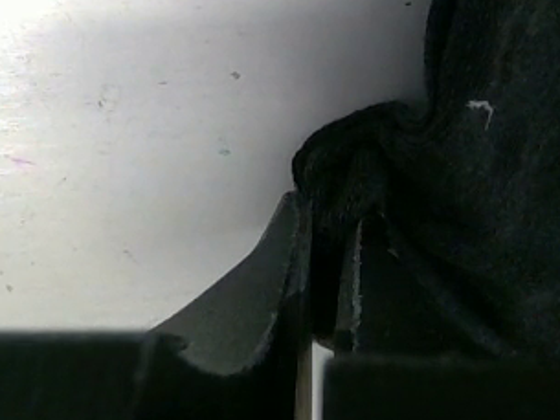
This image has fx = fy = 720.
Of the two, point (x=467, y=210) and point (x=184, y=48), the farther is point (x=467, y=210).
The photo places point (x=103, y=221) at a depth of 153mm.
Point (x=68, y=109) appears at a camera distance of 136mm.
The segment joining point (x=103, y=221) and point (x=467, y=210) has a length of 78mm.
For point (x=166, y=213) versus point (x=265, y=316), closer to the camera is point (x=265, y=316).
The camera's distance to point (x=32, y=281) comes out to 160mm.
